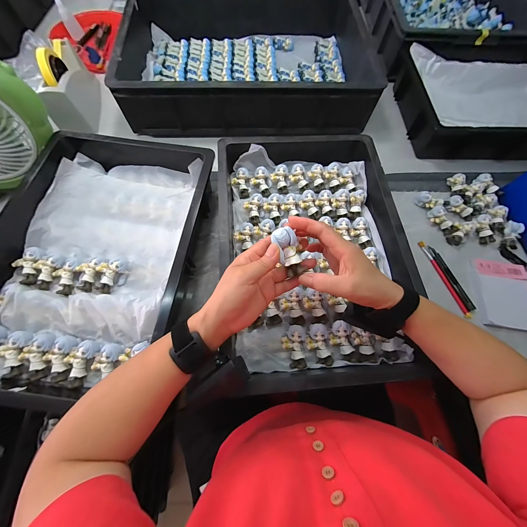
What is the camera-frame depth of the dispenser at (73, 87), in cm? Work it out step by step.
Edge pixels: (65, 39), (71, 131)
Physical size across the view ≈ 22.0 cm
Apparent size = sqrt((71 - 65)^2 + (131 - 39)^2) = 92 px
Focal length ≈ 230 px
Distance = focal length * physical size / apparent size = 230 * 22.0 / 92 = 55.0 cm
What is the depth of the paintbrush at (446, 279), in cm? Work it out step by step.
Edge pixels: (422, 241), (471, 317)
Physical size across the view ≈ 18.2 cm
Apparent size = sqrt((471 - 422)^2 + (317 - 241)^2) = 90 px
Distance = focal length * physical size / apparent size = 230 * 18.2 / 90 = 46.5 cm
